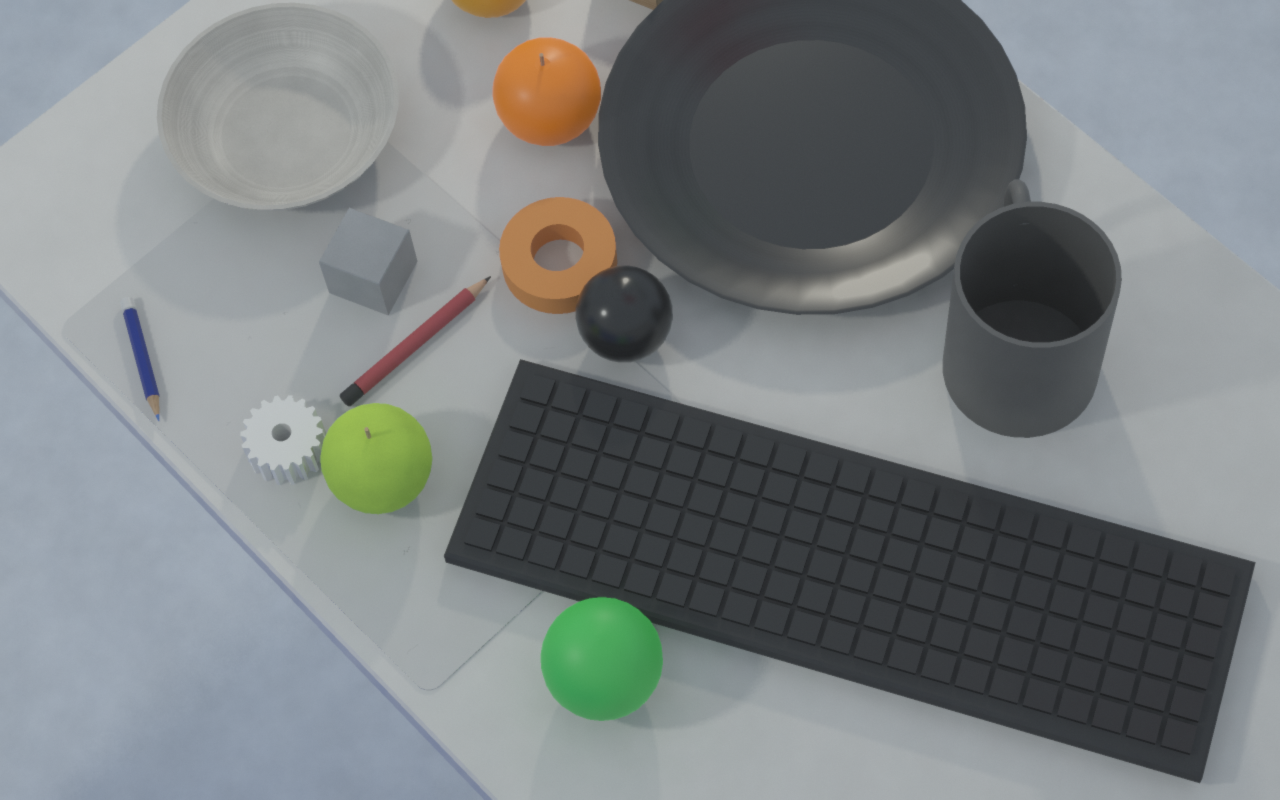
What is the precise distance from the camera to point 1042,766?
139.5 centimetres

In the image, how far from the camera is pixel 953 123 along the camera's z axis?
1565 millimetres

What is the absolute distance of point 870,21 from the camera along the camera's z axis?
5.245 feet

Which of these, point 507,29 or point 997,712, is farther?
point 507,29

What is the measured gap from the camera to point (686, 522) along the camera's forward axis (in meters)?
1.448

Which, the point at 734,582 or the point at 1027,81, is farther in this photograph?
the point at 1027,81

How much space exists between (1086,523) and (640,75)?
392mm

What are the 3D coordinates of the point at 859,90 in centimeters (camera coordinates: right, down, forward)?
(13.5, -19.1, 158.4)

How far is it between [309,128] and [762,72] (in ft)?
0.926

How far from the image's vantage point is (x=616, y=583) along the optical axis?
1434 mm

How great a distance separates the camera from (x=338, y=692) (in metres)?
2.374

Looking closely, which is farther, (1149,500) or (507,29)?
(507,29)

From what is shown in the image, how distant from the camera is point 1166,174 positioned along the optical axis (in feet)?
8.429

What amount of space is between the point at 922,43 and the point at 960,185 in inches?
4.08

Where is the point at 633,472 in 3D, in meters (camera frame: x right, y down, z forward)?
(-0.004, 0.041, 1.463)

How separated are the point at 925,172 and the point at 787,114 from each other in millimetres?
93

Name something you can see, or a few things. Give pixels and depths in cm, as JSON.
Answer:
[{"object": "mug", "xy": [1034, 299], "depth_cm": 151.1}]

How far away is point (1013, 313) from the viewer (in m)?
1.512
